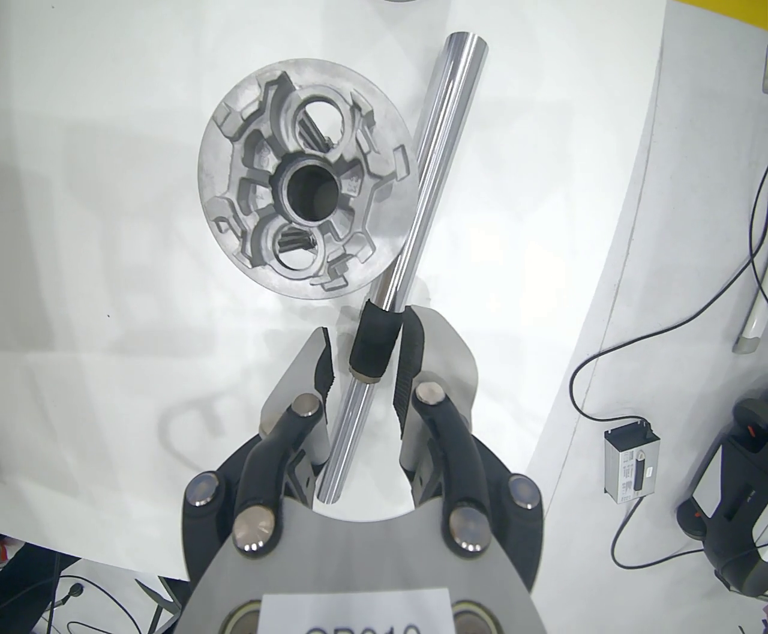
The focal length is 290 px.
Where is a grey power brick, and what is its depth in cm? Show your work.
Location: (629, 457)
Endpoints: (604, 462), (657, 462)
Apparent span = 657 - 604 = 53 px
Real span ~ 14.4 cm
Distance = focal length * real span / apparent span = 290 * 14.4 / 53 = 78.8 cm
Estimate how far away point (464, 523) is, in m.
0.061
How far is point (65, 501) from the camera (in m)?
0.206
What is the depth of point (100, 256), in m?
0.141
